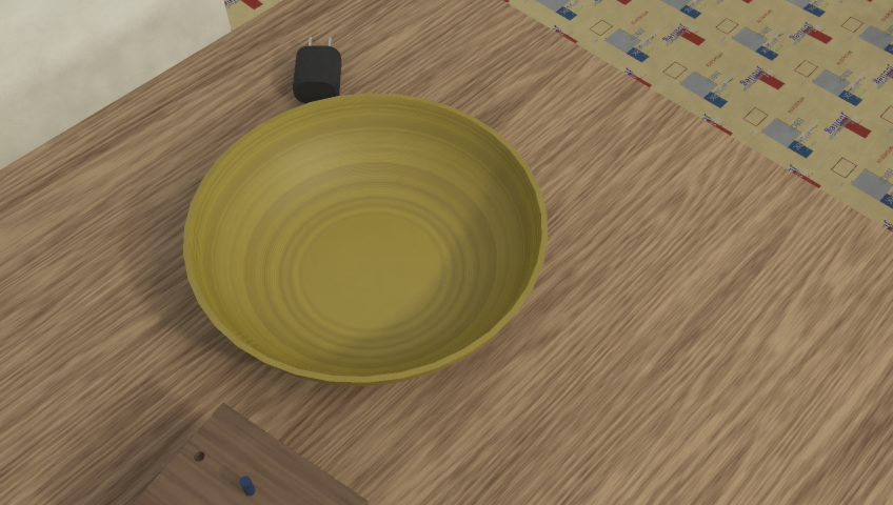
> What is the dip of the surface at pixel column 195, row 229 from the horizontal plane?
70 degrees.
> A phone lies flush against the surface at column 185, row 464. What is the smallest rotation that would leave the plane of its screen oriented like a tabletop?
0 degrees.
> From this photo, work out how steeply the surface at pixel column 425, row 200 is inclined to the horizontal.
29 degrees.
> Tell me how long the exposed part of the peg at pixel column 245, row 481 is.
0.011 meters.
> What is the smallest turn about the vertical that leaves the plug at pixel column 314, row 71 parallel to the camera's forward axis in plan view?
1 degree.
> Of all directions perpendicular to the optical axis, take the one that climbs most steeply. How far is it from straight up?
54 degrees.
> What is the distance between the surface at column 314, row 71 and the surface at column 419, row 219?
0.122 meters.
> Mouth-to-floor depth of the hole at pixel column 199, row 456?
0.003 meters.
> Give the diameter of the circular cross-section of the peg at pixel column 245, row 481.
0.004 meters.
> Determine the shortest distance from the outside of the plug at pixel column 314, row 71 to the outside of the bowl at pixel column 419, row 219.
0.048 meters.
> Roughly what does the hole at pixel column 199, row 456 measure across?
0.004 meters.
